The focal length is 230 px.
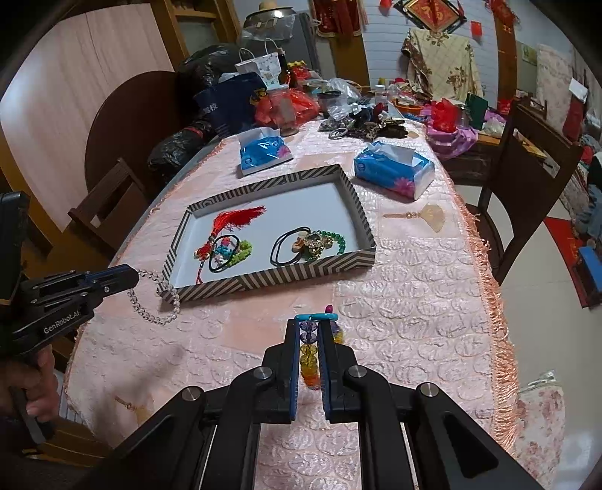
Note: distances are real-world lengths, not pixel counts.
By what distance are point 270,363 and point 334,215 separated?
1.061ft

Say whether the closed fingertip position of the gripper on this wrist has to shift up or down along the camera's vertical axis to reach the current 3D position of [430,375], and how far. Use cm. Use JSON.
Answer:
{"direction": "down", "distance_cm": 7.8}

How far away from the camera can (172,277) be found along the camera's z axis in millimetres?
355

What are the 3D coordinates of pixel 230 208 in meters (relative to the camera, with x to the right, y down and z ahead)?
(-0.152, -0.124, 0.459)

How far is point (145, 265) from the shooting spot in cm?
42.0

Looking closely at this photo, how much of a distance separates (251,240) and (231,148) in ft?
1.74

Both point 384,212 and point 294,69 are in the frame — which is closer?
point 384,212

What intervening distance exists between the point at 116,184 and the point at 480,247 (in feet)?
4.10

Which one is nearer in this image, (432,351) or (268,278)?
(432,351)

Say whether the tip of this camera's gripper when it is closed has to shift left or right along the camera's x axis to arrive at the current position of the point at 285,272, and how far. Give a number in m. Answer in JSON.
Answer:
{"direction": "left", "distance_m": 0.024}

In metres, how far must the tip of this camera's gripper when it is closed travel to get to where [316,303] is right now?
0.16

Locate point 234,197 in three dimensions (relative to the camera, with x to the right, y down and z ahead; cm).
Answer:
(-14.1, -14.3, 44.9)

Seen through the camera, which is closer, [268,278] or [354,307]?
[354,307]

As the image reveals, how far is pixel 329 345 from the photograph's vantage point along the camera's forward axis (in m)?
0.09

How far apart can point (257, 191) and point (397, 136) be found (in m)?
0.43

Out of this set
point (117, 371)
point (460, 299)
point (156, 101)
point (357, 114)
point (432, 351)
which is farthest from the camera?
point (156, 101)

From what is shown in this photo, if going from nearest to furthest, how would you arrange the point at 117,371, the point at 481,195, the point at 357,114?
the point at 117,371
the point at 357,114
the point at 481,195

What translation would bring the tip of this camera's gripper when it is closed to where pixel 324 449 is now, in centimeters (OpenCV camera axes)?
(2.0, 14.4, 4.9)

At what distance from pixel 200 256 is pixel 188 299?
0.09 m

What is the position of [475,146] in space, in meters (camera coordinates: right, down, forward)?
(1.294, -0.911, 1.210)

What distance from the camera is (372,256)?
11.25 inches

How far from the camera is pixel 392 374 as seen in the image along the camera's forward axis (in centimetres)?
21.3

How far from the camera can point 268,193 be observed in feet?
1.47

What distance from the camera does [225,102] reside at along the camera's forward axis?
2.379ft

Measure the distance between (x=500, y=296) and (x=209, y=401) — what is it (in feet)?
1.10

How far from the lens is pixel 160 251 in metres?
0.43

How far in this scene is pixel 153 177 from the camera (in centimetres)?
85.8
